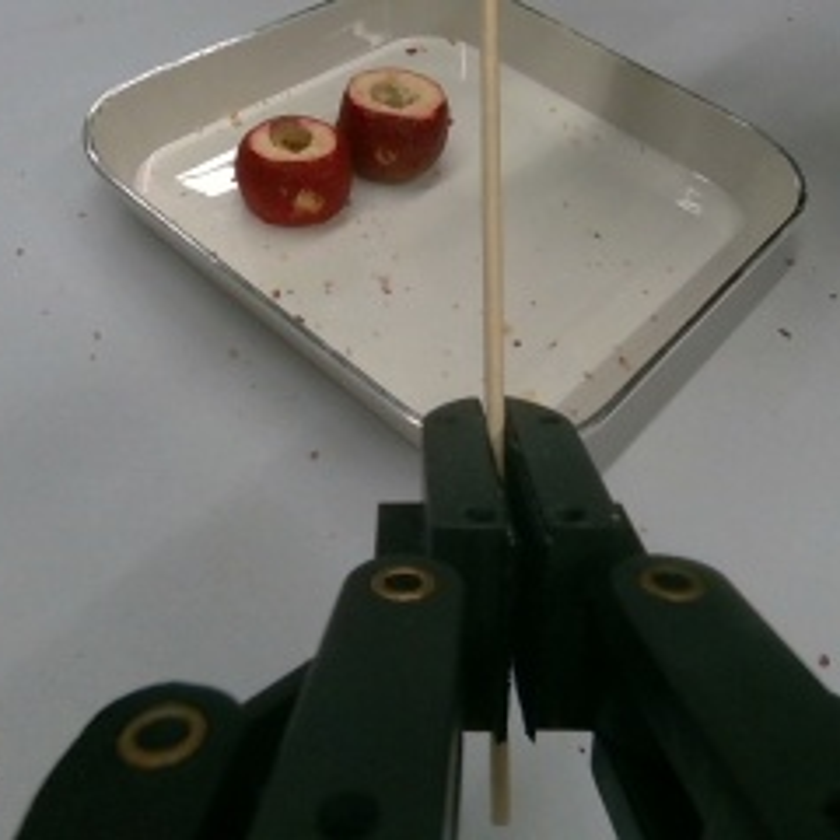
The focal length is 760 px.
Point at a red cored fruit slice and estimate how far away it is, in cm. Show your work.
Location: (292, 166)
Endpoints: (236, 171), (351, 171)
Apparent size = 351 - 236 = 115 px
Physical size ≈ 2.8 cm
Distance from the camera = focal length × physical size / apparent size = 760 × 2.8 / 115 = 18.5 cm
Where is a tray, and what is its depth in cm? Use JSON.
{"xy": [652, 194], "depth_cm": 22.1}
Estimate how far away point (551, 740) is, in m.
0.120
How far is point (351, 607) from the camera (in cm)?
6.7
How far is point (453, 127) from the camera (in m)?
0.228
